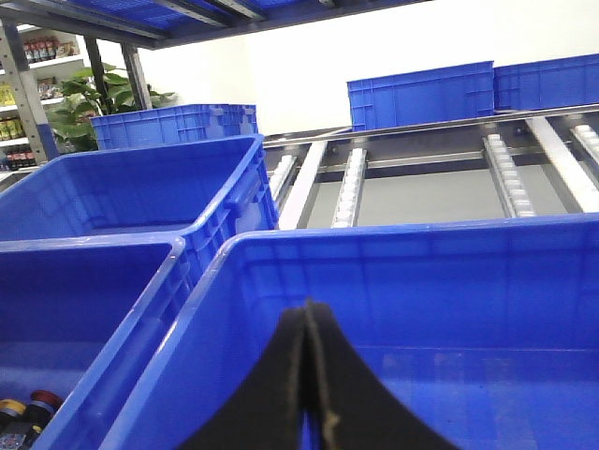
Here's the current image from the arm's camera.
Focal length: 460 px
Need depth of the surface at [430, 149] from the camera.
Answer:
109.7 centimeters
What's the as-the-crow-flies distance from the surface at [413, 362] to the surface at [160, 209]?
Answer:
58.2 centimeters
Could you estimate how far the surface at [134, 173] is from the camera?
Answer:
87.6 centimeters
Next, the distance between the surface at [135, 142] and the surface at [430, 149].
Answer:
108.1 centimeters
